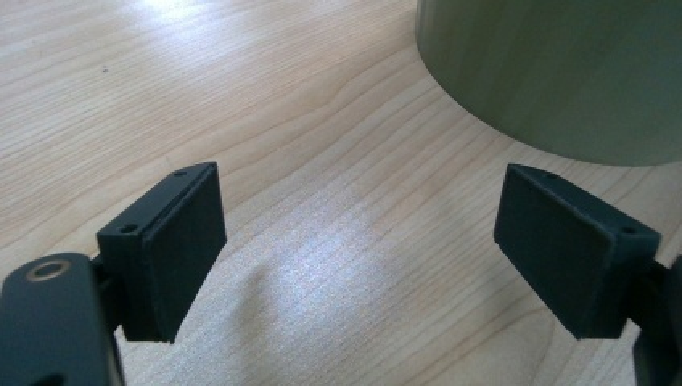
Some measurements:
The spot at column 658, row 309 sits 61 mm from the camera.
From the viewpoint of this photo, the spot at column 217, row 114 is 161 mm away.
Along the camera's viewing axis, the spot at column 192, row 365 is 108 mm out.
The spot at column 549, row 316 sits 116 mm from the camera.
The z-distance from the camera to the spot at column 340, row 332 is 113 mm.
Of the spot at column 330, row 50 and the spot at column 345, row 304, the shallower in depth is the spot at column 345, row 304.
